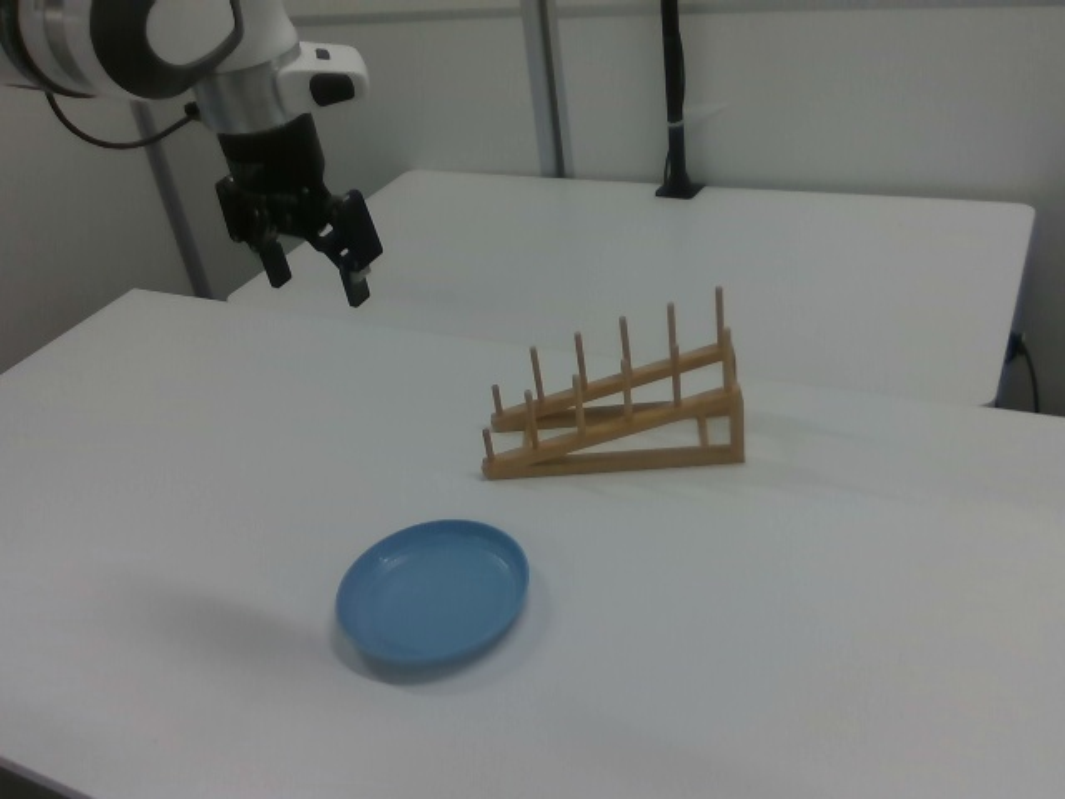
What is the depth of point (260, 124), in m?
0.753
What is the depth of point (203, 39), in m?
0.664
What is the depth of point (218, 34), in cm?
67.3
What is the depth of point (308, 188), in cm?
80.4
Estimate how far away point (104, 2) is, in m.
0.620
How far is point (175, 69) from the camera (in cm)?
65.3
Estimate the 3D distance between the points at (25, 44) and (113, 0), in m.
0.085
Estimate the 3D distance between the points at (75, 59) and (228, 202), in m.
0.227
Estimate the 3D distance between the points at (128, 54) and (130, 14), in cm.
2.4
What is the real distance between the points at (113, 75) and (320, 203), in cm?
20.2
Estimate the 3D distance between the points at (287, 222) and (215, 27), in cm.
18.8
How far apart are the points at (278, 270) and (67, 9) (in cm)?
31.2
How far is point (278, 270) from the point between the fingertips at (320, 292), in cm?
4.6
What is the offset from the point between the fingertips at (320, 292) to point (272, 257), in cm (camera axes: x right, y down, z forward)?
-4.3, -3.1, 0.0
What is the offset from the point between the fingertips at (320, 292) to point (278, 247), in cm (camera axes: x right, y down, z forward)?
-3.8, -4.1, 0.4
